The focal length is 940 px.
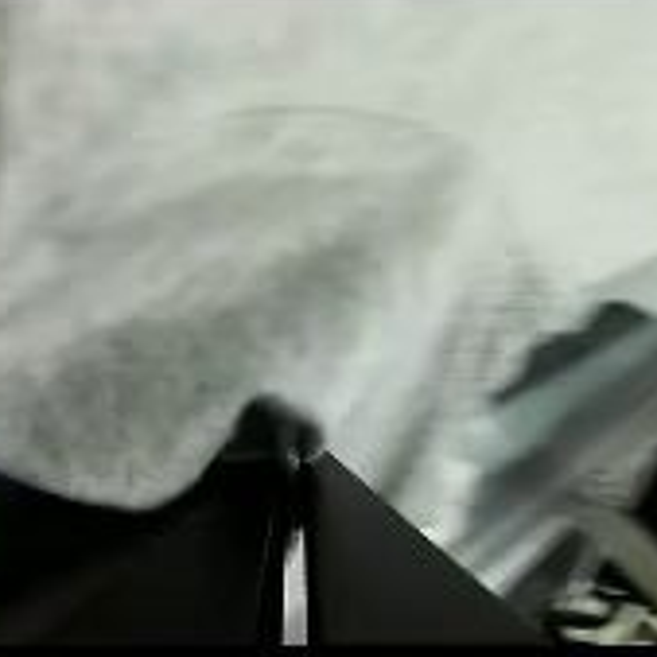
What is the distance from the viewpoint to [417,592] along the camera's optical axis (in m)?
0.111

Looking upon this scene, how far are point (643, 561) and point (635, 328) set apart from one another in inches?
4.46

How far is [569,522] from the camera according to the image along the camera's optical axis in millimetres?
484

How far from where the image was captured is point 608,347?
17.18 inches

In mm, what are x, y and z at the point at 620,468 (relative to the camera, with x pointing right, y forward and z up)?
(169, 548, -81)

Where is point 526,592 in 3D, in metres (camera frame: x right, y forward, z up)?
(0.112, 0.531, -0.150)

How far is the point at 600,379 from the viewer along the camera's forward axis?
453 millimetres

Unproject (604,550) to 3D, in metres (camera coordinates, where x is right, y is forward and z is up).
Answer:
(0.138, 0.472, -0.111)

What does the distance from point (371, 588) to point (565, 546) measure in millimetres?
409

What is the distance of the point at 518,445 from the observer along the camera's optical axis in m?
0.403

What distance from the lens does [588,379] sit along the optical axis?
437mm

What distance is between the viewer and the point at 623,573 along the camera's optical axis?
471mm

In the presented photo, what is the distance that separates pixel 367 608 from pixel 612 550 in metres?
0.383

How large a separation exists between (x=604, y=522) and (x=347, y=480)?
1.191 ft

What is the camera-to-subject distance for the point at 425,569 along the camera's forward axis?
11.8cm

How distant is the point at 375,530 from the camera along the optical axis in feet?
0.422
